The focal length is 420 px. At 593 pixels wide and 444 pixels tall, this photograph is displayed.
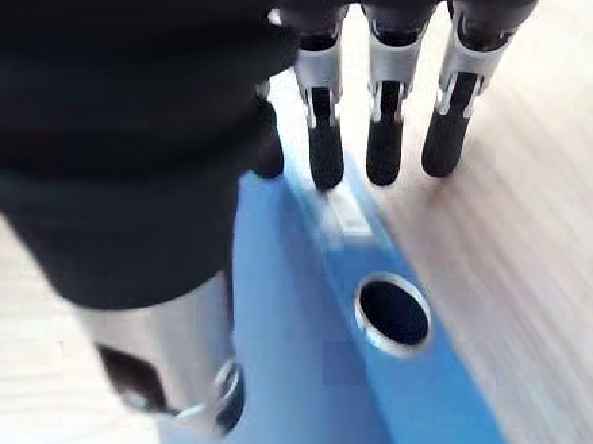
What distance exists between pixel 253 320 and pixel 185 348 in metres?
0.08

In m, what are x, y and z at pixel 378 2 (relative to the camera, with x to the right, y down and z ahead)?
(0.016, -0.042, 0.085)

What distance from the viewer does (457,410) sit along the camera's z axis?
95 mm

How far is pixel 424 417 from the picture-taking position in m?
0.09

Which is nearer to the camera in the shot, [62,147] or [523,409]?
[62,147]

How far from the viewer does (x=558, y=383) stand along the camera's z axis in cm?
11.7

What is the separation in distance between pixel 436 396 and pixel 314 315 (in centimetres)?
3.8

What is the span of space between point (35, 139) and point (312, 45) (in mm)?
95

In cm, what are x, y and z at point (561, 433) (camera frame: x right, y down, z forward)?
(7.1, 5.7, 11.1)

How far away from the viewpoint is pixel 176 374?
0.07 meters

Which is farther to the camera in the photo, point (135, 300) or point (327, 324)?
point (327, 324)

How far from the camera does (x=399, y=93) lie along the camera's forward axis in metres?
0.14

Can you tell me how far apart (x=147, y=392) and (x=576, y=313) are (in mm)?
120

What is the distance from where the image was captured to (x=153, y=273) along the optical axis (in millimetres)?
63

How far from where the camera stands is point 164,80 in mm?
50

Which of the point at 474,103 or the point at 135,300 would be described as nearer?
the point at 135,300

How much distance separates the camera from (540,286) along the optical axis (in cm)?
13.1

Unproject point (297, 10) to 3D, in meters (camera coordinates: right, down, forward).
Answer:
(0.000, -0.047, 0.100)

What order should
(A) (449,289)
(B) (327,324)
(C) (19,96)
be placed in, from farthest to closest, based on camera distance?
(A) (449,289)
(B) (327,324)
(C) (19,96)

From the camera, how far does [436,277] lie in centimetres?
14.5

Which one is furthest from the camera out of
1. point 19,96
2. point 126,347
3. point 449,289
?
point 449,289
